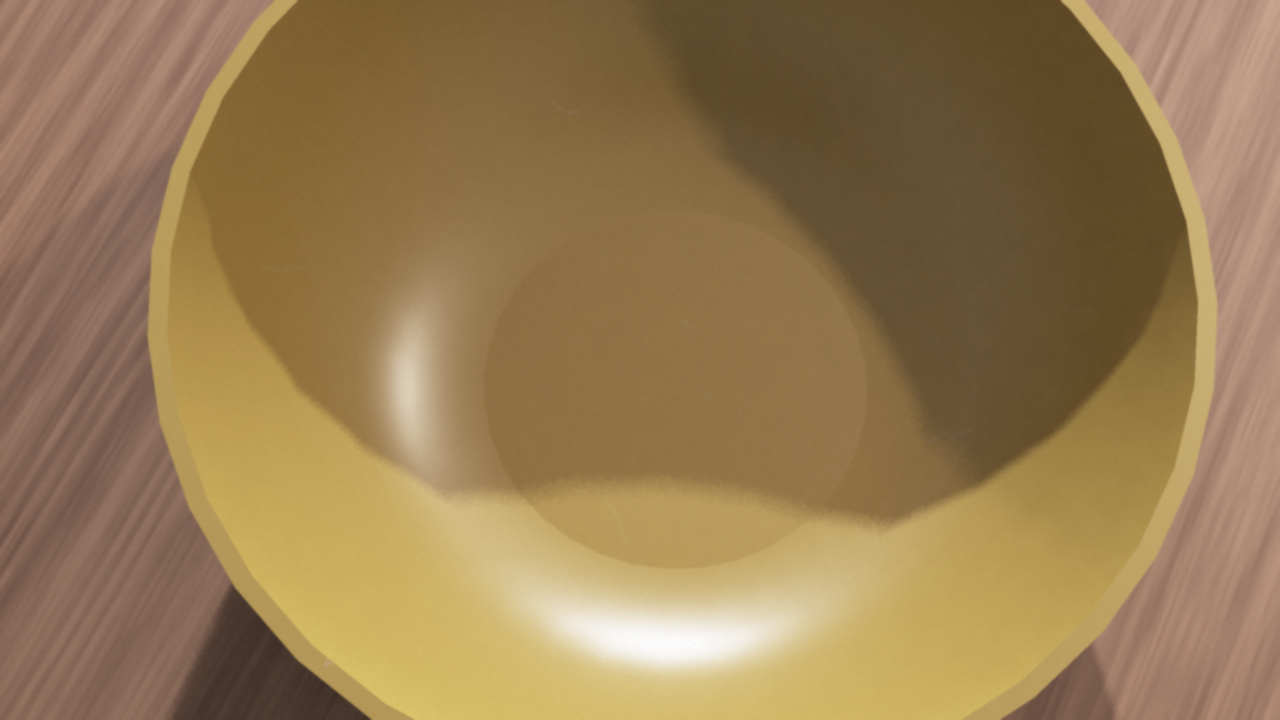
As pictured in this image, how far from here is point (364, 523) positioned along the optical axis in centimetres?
35.5

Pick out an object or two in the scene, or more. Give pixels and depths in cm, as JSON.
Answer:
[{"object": "bowl", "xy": [682, 350], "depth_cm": 38.1}]

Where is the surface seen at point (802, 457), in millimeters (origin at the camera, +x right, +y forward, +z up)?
(29, 374, -17)

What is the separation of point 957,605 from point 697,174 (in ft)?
0.316

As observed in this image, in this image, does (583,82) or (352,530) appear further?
(583,82)

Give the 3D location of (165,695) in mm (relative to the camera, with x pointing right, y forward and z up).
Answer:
(-81, 361, -57)

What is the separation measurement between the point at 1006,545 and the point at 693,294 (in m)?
0.074

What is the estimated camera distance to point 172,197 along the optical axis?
1.111 feet

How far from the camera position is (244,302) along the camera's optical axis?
35.4 centimetres

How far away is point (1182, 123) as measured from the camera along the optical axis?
403 mm

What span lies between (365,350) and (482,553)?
1.63 inches

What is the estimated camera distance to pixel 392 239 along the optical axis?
379 millimetres

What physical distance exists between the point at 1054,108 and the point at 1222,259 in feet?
0.175

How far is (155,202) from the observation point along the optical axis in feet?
1.296

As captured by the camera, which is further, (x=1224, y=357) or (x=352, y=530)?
(x=1224, y=357)

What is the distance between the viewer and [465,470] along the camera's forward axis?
0.371 meters

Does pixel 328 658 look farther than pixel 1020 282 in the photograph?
No

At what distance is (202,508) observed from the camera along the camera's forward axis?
320 mm
